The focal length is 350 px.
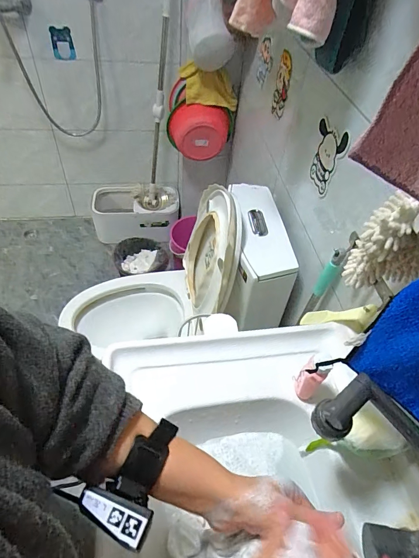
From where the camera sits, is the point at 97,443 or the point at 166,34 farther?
the point at 166,34

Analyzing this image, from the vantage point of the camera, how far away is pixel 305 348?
0.641 metres

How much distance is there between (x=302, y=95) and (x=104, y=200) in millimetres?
1392

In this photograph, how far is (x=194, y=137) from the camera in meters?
1.440

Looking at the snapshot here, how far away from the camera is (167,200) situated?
1.886 metres

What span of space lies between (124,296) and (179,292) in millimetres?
209

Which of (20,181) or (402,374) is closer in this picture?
(402,374)

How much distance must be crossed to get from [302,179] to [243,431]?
0.630 meters

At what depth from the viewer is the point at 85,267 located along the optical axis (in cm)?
186.0

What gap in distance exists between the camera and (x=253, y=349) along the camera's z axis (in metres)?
0.641

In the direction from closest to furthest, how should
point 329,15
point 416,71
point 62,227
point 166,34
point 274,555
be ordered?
point 416,71 → point 274,555 → point 329,15 → point 166,34 → point 62,227

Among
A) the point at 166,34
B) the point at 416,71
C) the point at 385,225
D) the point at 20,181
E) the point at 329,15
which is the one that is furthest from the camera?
the point at 20,181

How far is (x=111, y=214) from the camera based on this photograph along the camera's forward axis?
1890 mm

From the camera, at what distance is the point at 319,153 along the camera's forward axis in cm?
74.0

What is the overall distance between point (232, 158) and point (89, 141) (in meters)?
0.718

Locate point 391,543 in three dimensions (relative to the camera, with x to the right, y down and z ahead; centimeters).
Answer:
(21.7, 31.5, 41.3)

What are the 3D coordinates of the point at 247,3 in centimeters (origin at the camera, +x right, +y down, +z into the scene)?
(6.1, -43.7, 54.9)

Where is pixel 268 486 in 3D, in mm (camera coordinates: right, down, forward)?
(58, 206, 343)

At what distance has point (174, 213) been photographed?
186.2 centimetres

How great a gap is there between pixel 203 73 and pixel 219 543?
1.329m

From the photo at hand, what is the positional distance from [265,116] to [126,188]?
0.997 metres

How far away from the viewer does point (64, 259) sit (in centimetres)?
185.4

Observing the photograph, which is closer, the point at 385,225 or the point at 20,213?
the point at 385,225
